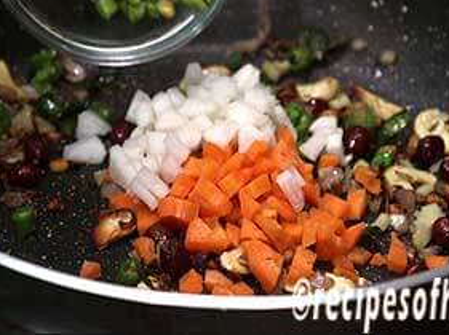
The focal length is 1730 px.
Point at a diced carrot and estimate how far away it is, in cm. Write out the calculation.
Pixel: (264, 264)
Endpoints: (251, 240), (274, 291)
Size in pixels = sqrt((274 - 251)**2 + (291 - 240)**2) = 56 px
Real size ~ 1.9 cm
Distance = focal length * real size / size in pixels = 1730 * 1.9 / 56 = 58.7 cm
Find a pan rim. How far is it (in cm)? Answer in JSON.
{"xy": [206, 299], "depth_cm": 49.3}
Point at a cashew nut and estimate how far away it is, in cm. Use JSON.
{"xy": [448, 131], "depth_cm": 65.8}
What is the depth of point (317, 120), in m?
0.662
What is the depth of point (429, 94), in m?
0.685
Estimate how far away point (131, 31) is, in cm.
65.3
